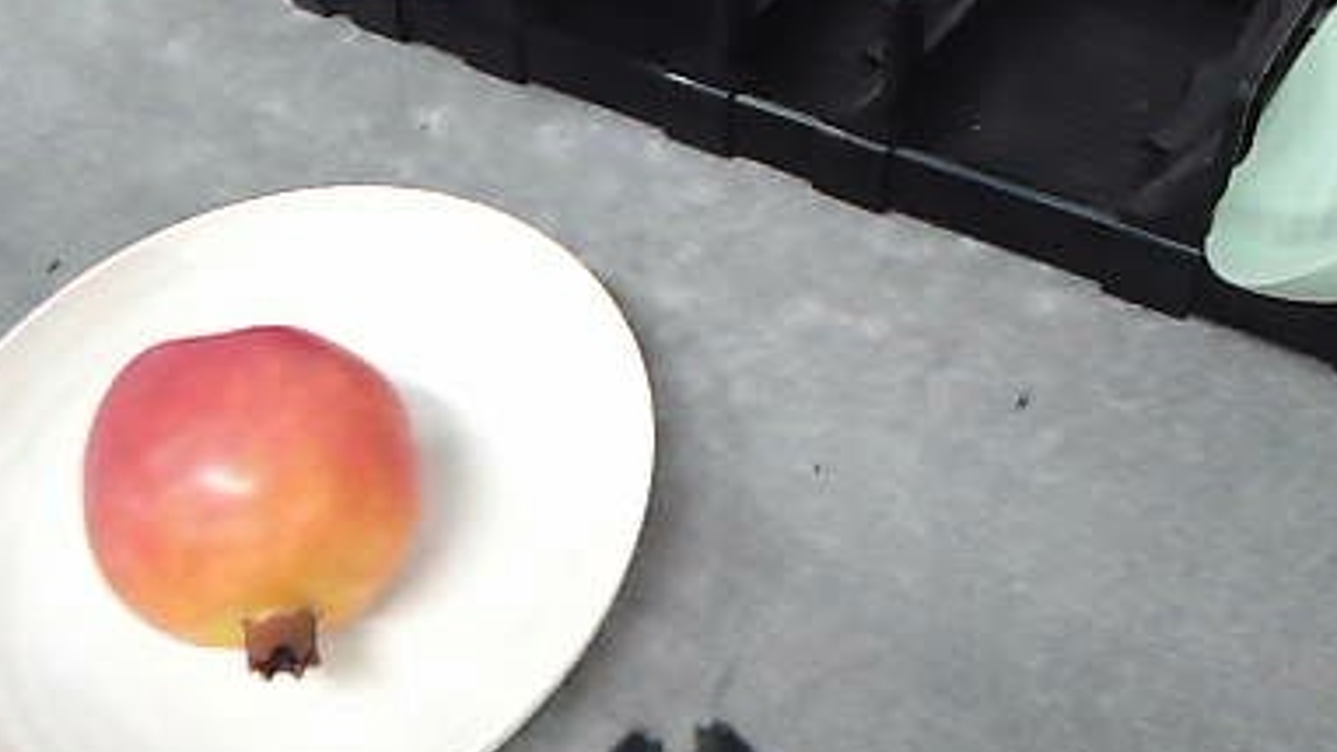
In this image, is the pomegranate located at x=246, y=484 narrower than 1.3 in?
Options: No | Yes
No
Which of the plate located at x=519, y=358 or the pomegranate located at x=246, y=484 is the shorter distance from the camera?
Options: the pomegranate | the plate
the pomegranate
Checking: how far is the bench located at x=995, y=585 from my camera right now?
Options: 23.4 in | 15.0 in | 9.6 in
15.0 in
